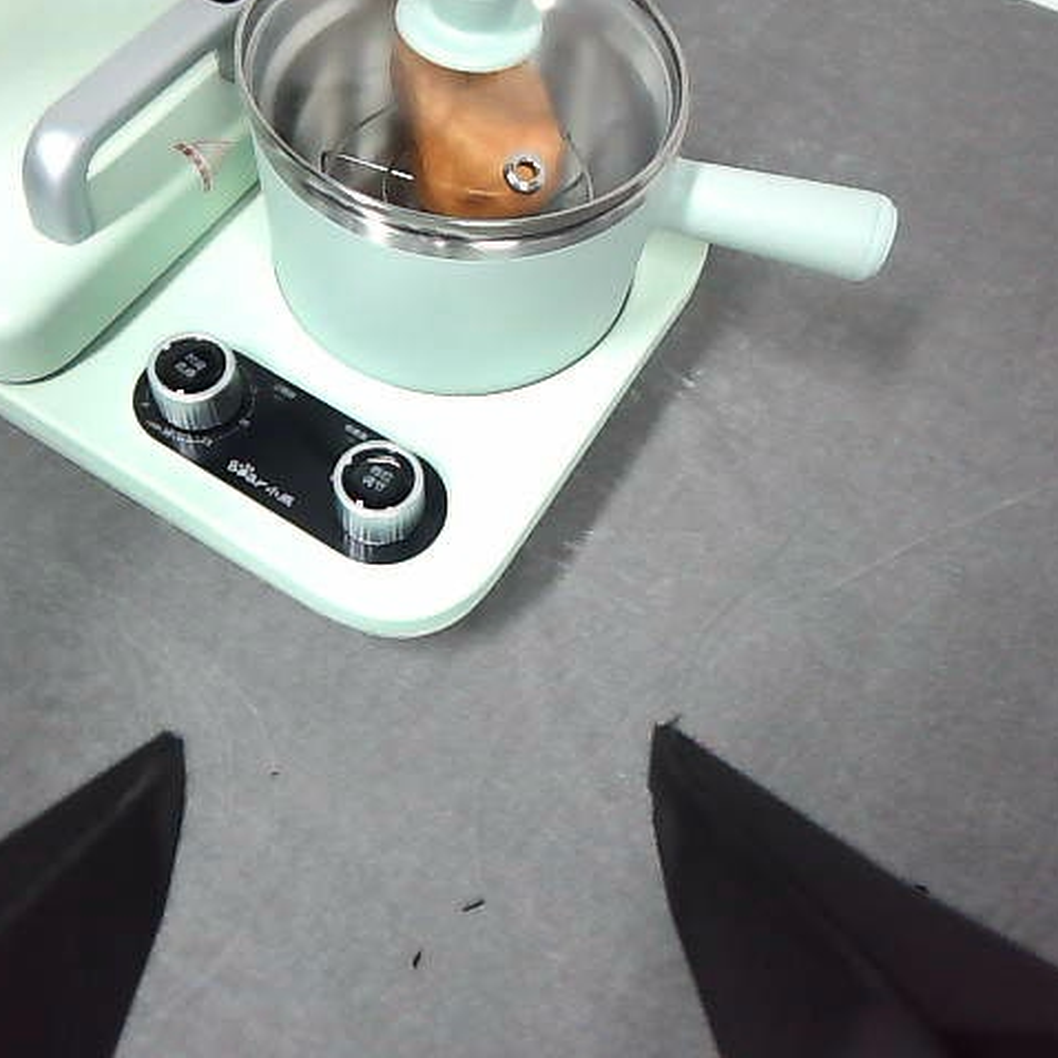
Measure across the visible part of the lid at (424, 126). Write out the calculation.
Actual size ≈ 14.6 cm
Edges: (262, 126), (685, 126)
Apparent size = 685 − 262 = 423 px
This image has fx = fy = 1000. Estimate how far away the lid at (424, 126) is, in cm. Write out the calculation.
Distance from the camera = focal length × actual size / apparent size = 1000 × 14.6 / 423 = 34.5 cm
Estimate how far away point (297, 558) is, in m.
0.36
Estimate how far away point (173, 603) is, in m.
0.41
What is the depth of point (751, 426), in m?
0.46
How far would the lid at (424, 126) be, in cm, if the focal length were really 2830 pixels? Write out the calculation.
Distance from the camera = focal length × actual size / apparent size = 2830 × 14.6 / 423 = 97.7 cm
